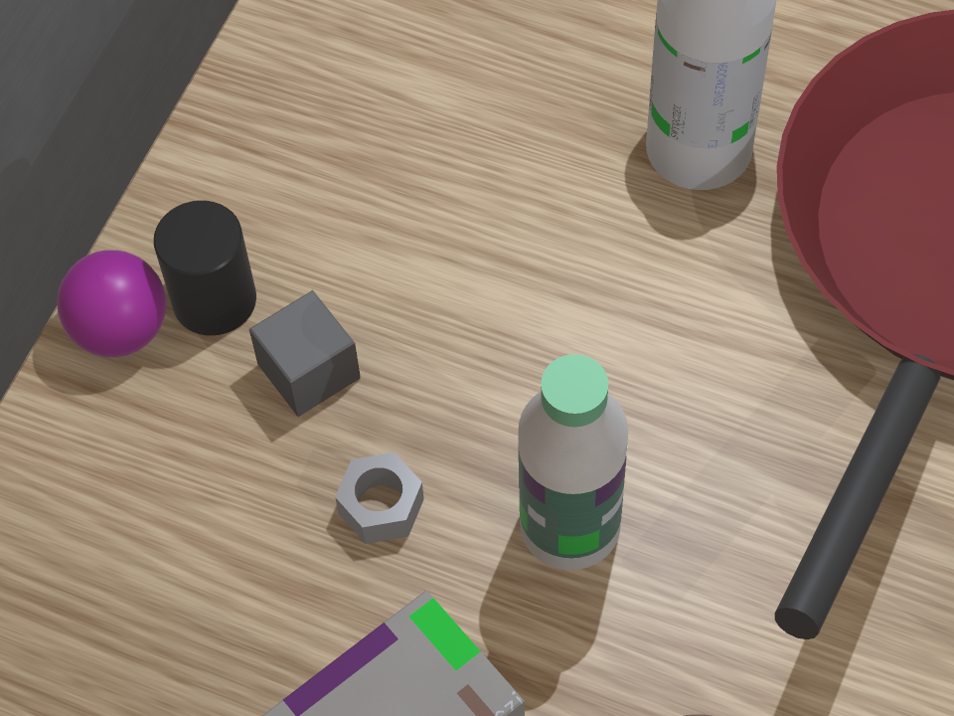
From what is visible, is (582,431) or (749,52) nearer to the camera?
(582,431)

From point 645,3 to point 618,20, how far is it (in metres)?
0.02

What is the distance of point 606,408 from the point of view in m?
0.93

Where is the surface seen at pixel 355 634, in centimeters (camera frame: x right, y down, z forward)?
(-6.0, 13.7, 101.2)

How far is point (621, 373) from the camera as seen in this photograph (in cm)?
108.0

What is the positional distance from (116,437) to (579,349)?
0.815 feet

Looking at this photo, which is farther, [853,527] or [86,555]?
[86,555]

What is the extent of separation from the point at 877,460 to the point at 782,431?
0.270 ft

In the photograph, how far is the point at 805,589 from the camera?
3.080 ft

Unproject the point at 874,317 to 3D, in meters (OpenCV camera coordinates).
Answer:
(0.212, -0.021, 1.088)

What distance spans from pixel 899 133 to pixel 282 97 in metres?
0.35

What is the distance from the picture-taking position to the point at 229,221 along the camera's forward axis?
3.468 ft

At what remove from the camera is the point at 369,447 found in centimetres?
106.2

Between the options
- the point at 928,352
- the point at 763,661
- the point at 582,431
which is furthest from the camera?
the point at 928,352

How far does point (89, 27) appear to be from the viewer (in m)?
1.25

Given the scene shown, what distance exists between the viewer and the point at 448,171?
1.15 metres

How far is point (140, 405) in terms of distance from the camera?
1.08 m
